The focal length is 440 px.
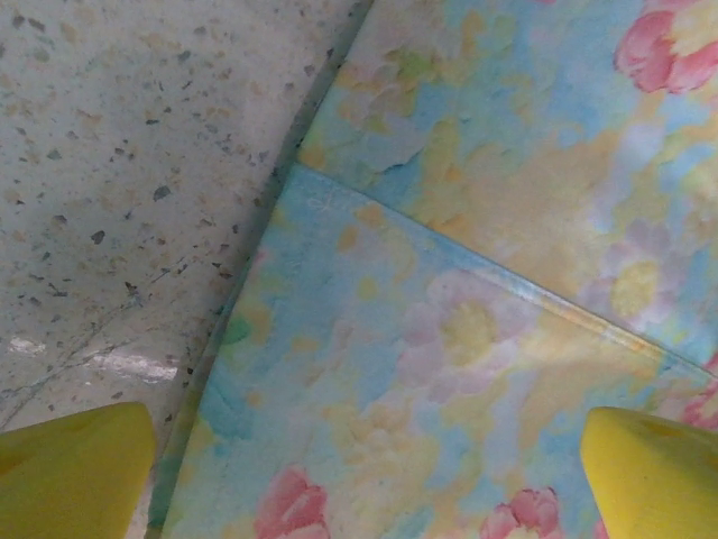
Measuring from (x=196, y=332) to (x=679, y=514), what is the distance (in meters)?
0.114

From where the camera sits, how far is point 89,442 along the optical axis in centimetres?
7.4

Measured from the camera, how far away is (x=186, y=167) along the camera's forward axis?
0.110 meters

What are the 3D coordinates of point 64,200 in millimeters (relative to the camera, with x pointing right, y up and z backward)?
(-70, 16, -103)

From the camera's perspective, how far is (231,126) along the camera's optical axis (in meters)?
0.111

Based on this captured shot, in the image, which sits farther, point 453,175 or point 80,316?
point 453,175

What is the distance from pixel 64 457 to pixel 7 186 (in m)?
0.066

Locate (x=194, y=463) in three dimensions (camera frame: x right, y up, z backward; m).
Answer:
(-0.046, -0.055, -0.122)

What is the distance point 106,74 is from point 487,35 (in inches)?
4.04

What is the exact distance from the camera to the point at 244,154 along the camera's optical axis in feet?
0.374

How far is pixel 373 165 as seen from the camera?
12.6 centimetres

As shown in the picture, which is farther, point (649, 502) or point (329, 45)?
point (329, 45)

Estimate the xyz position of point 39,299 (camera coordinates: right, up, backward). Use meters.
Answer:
(-0.080, -0.008, -0.108)

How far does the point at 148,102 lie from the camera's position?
103 millimetres

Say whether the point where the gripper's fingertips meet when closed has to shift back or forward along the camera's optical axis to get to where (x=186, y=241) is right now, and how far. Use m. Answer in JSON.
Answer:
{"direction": "forward", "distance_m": 0.023}

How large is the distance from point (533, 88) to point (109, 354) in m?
0.149

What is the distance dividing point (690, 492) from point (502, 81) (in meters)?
0.115

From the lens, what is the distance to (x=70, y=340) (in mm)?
113

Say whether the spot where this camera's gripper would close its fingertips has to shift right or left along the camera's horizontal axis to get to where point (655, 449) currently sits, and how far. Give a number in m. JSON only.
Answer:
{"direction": "right", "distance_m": 0.048}

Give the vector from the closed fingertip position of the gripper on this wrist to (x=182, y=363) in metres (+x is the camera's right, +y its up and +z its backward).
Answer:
(-0.053, 0.007, -0.033)

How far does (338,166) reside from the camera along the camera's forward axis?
0.404 ft

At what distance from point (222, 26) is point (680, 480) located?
126 mm

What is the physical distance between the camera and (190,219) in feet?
0.375

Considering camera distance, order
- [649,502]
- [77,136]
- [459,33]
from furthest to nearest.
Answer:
[459,33] > [77,136] > [649,502]

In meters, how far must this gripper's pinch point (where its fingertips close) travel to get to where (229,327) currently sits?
0.050

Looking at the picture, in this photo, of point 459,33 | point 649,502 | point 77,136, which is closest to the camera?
point 649,502
